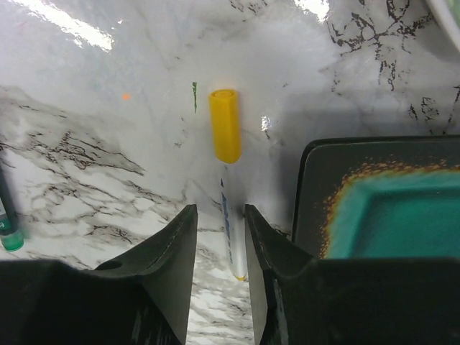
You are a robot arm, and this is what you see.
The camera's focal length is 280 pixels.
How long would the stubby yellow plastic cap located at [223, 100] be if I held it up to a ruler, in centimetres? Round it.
3
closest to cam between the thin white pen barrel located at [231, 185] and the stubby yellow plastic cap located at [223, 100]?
stubby yellow plastic cap
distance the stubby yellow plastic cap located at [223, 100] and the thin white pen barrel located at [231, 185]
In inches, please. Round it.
2
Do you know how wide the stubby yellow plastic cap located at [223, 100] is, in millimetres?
12
